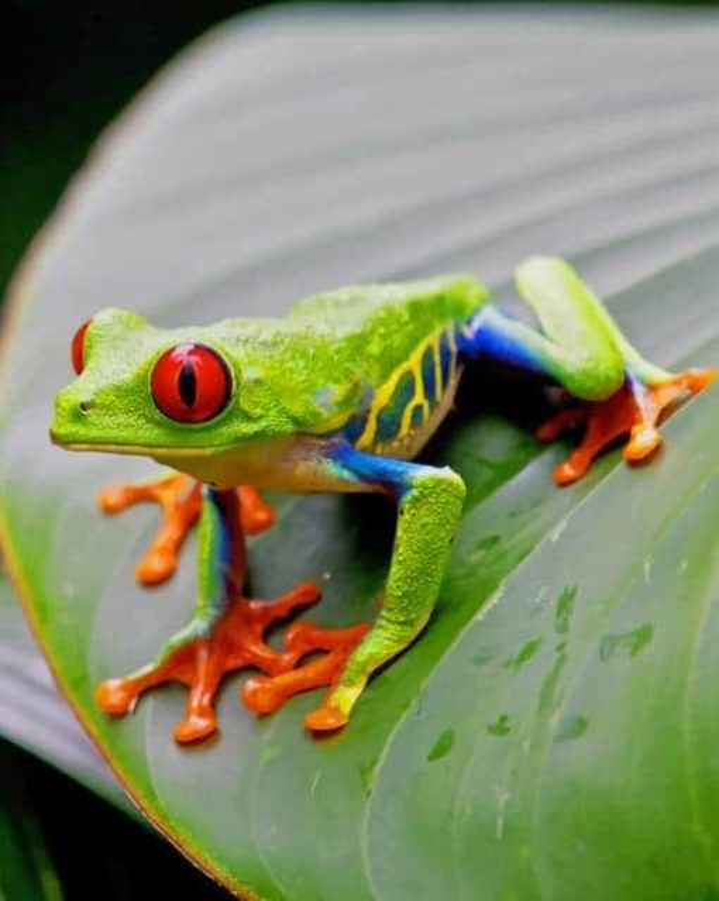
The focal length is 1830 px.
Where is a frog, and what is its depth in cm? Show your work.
Position in the image: (333, 442)
Opposite edges: (141, 560), (615, 323)
Apparent size = √((615 - 141)² + (560 - 323)²) = 530 px
True size ≈ 4.3 cm
Depth = focal length · true size / apparent size = 1830 · 4.3 / 530 = 14.8 cm
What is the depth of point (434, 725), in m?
0.132
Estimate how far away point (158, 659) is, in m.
0.150
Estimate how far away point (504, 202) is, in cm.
17.9
